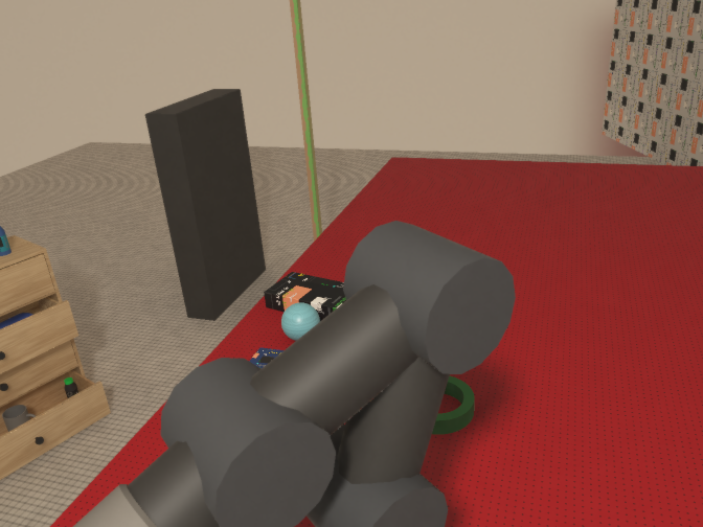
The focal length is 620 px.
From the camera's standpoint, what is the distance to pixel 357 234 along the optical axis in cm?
149.0

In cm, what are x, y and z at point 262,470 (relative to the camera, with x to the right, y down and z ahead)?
(-5.4, 12.5, 37.5)

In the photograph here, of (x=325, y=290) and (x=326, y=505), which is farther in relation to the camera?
(x=325, y=290)

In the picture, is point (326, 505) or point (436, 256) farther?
point (326, 505)

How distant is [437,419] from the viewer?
830mm

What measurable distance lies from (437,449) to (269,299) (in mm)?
487

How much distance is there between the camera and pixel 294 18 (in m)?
2.424

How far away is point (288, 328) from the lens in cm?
104.4

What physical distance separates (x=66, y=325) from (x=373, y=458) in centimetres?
204.5

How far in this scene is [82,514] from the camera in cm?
75.7

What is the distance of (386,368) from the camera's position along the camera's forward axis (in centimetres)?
41.3

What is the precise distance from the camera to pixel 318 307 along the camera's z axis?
3.679 feet

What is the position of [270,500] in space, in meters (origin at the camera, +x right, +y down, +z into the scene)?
(-0.051, 0.148, 0.387)

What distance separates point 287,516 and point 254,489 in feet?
0.129

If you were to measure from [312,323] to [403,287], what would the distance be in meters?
0.647

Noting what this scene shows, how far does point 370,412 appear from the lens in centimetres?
44.4

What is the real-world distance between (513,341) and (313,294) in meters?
0.372

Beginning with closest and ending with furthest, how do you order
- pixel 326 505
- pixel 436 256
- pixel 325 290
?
pixel 436 256 < pixel 326 505 < pixel 325 290

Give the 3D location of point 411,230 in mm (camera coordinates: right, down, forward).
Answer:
(44, -24, 452)

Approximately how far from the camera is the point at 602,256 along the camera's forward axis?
129.4 cm

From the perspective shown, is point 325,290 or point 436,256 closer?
point 436,256

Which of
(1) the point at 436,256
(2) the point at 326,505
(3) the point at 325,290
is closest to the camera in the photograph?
(1) the point at 436,256

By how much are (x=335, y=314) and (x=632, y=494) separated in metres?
0.510
